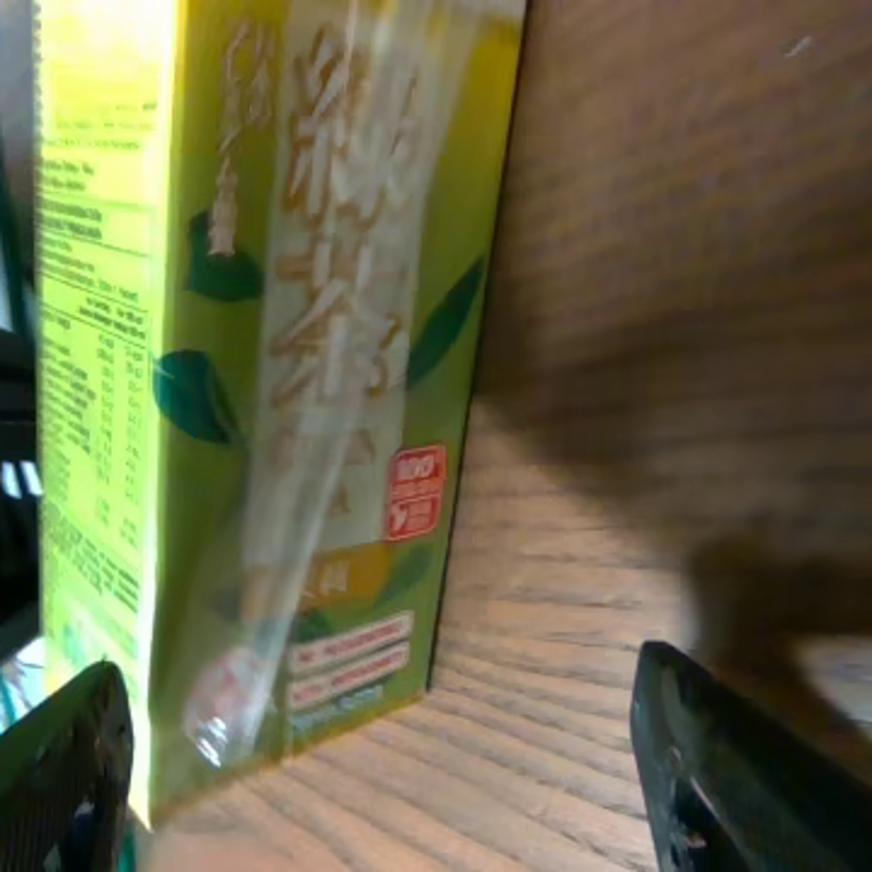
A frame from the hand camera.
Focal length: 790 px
Operator: Distance the end effector must still advance to draw even with the package located at 270,132?
Robot: 0.8in
Operator: The package located at 270,132 sits on which side of the fingers, left or right?
Robot: left
Operator: Does the hand have to go higher or lower in its camera image to point at the package located at 270,132?
Robot: up
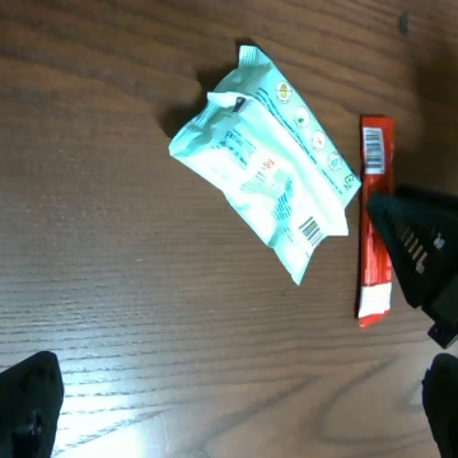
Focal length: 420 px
Operator: Distance the end effector must still advance to draw even with the red packet?
Robot: 9.1in
Operator: The red packet sits on which side of the fingers, left or right?
Robot: right
Operator: Does the hand have to go higher or lower in its camera image to point at the package located at 255,145?
Robot: up
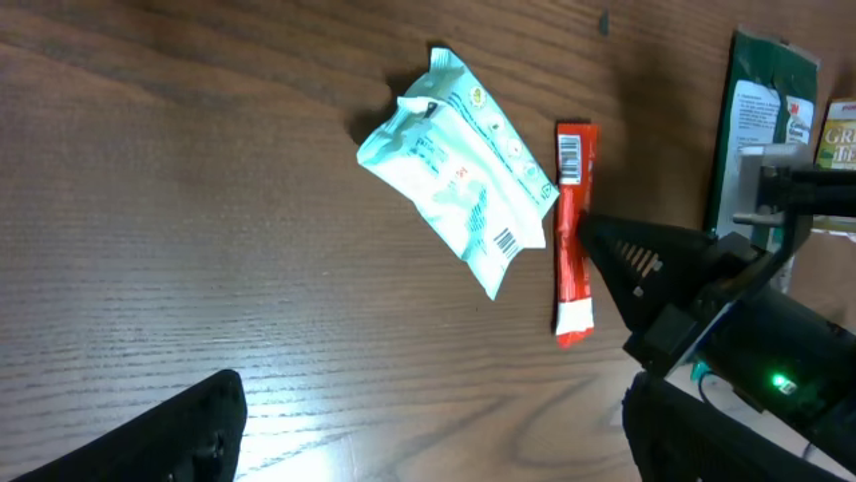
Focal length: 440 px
Operator: Distance the end effector must still advance to draw even with the package located at 447,153?
Robot: 6.1in
Operator: The red packet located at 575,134 sits on which side of the fingers, left or right?
Robot: right
Operator: Does the hand have to go higher or lower in its camera image to point at the package located at 447,153?
Robot: up
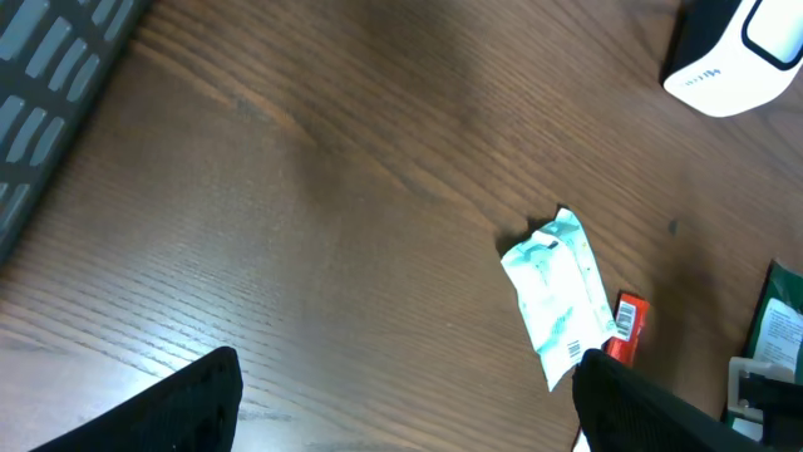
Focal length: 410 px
Operator: Distance the end effector must still advance to draw even with the package located at 550,264?
Robot: 7.9in
Operator: The package located at 550,264 sits on which side of the fingers, left or right?
Robot: right
